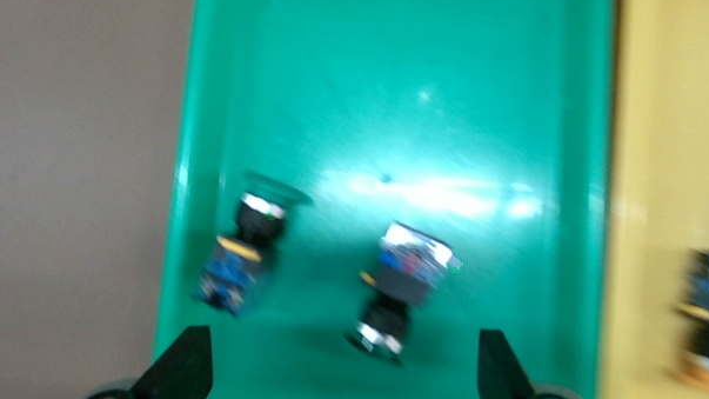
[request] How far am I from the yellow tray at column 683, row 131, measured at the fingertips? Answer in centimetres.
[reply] ~24.9 centimeters.
